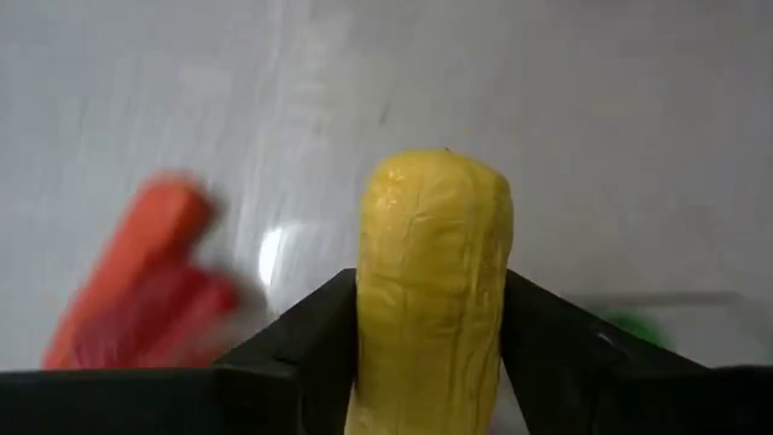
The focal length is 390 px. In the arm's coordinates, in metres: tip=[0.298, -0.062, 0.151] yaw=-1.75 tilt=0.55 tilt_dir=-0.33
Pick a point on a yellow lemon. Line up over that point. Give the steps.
Yellow lemon: at (429, 284)
Going straight down, the gripper lands at: (426, 289)
Error right in the picture ≈ -0.005 m
Error up in the picture ≈ 0.000 m
Picture right, in the arm's axes = (cos(yaw), sin(yaw)) = (cos(-1.75), sin(-1.75)) = (-0.178, -0.984)
Picture up, in the arm's axes = (-sin(yaw), cos(yaw)) = (0.984, -0.178)
Move = error right × picture right + error up × picture up = -0.005 × (-0.178, -0.984) + 0.000 × (0.984, -0.178) = (0.001, 0.005) m
Target = tip + move = (0.298, -0.062) + (0.001, 0.005) = (0.299, -0.057) m
Distance to move = √(0.001² + 0.005²) = 0.005 m
Lined up before moving (within 0.02 m)? 0.005 < 0.02, so yes
